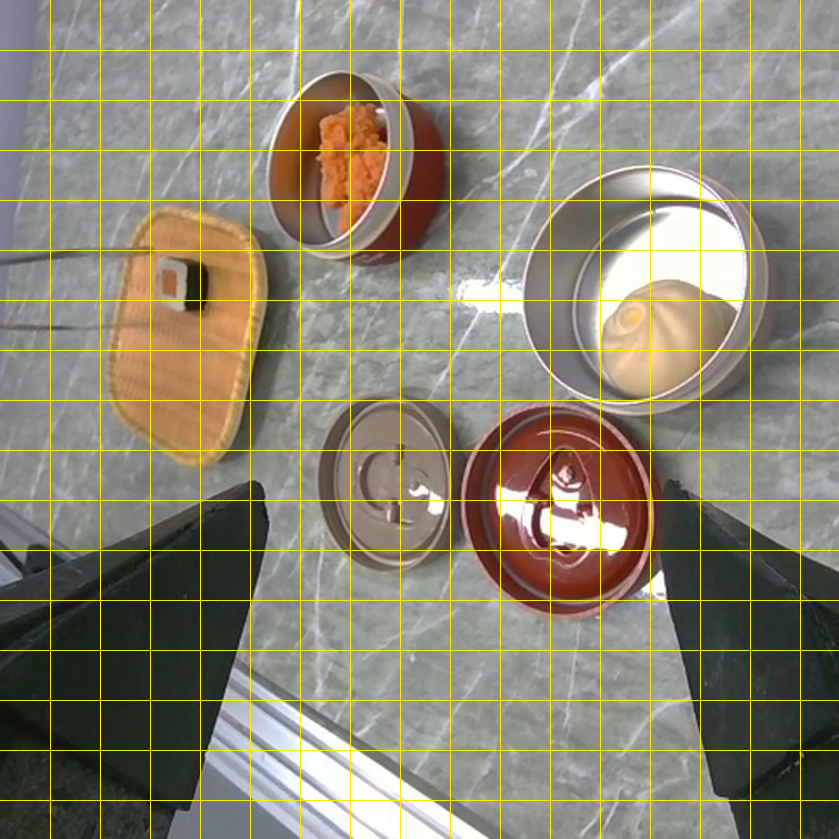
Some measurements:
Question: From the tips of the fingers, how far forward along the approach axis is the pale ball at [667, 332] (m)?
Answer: 0.142

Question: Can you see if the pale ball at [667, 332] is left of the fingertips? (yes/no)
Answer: no

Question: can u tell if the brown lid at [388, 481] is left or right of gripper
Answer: left

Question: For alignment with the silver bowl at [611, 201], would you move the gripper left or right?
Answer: right

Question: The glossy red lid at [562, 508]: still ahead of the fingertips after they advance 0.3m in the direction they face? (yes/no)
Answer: no

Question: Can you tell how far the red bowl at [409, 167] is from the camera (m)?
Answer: 0.404

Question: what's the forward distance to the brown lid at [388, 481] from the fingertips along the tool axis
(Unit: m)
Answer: 0.177

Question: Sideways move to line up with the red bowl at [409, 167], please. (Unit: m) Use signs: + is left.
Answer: 0.040

